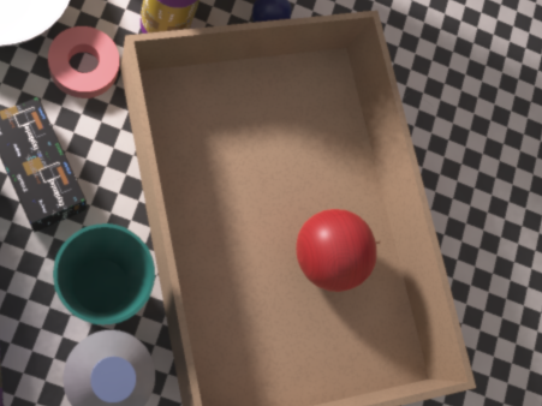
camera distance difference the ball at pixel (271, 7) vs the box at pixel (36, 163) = 11 cm.
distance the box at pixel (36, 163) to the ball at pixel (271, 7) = 29 cm.
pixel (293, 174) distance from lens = 72 cm.
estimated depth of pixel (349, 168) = 73 cm.
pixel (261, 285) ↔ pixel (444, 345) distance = 18 cm.
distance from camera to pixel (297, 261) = 70 cm.
